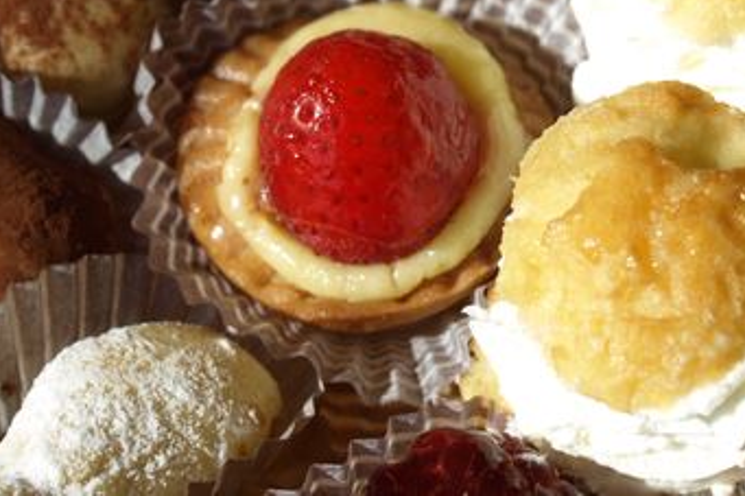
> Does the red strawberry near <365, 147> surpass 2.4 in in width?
No
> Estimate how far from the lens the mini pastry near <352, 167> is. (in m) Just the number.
0.249
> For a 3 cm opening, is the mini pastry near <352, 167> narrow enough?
No
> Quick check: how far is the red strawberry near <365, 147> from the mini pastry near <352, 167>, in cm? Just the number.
0.3
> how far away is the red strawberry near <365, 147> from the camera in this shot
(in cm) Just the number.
24.8
